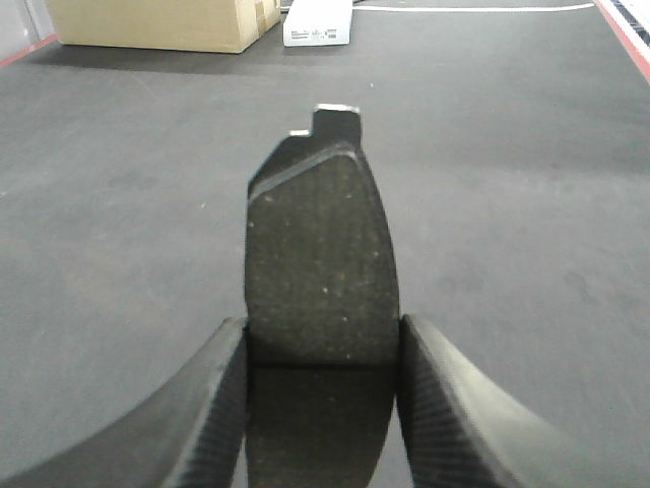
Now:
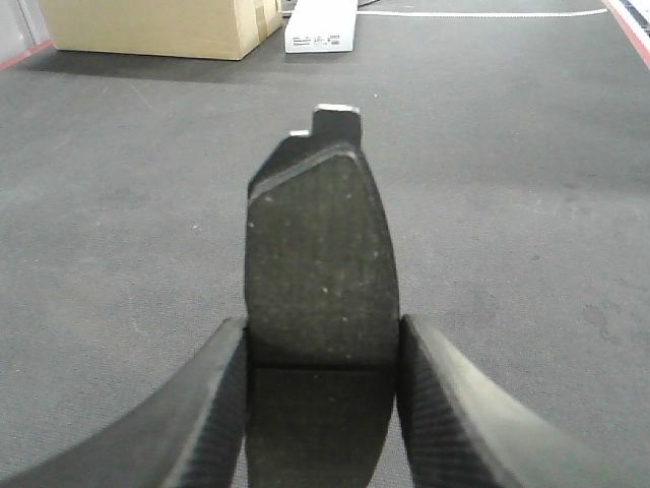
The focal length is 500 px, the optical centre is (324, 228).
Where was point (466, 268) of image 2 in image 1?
[457, 240]
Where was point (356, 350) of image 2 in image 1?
on the gripper
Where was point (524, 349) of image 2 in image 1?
[510, 309]
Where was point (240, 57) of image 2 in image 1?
[240, 50]
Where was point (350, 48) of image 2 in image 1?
[347, 41]
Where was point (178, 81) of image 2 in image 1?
[181, 73]
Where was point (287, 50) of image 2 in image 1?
[286, 43]
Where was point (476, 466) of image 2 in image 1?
on the gripper
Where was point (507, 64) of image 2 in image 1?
[498, 55]
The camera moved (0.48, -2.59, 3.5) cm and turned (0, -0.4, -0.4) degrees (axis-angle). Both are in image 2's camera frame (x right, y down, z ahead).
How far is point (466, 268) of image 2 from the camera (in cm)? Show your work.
Match in image 1: (457, 240)
Lens distortion: small
With the camera's turn undone = (457, 240) rotated by (0, 0.4, 0.4) degrees = (461, 241)
Shift in y = 241 - 268 = -27 px
Pixels from centre = 241 - 228 = 13 px
Depth = (focal length * move down - pixels from centre * move ahead) / shift = (500 * (-2.59) - 13 * 3.5) / (-27) = (-1295 - 45.5) / (-27) = -1340.5 / (-27) = 49.6 cm
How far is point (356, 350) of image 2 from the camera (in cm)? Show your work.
Match in image 1: it moves with the camera, so can't triangulate
Estimated depth ~ 9.7 cm
